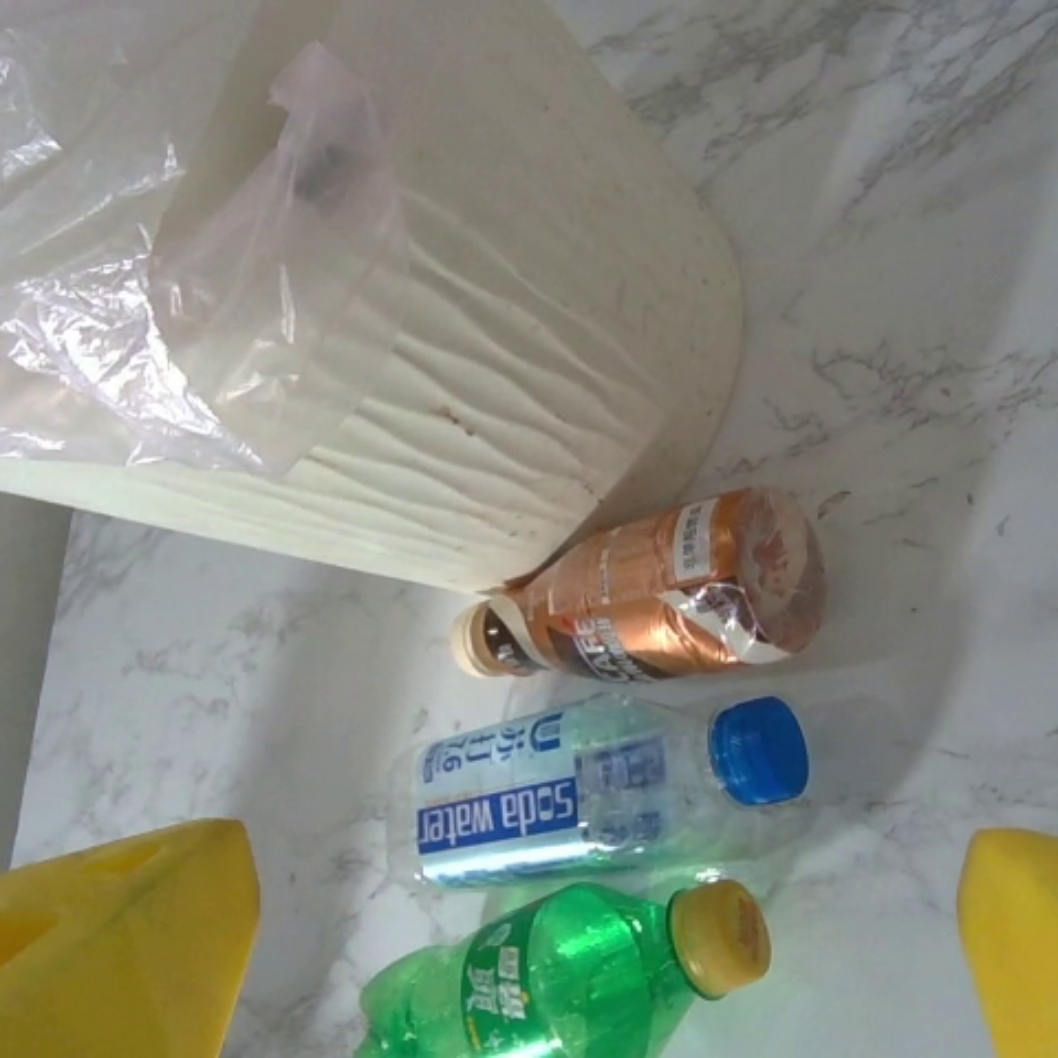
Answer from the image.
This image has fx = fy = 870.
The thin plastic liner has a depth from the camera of 161 mm.
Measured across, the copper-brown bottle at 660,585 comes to 53 mm.
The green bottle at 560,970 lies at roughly 267 mm from the camera.
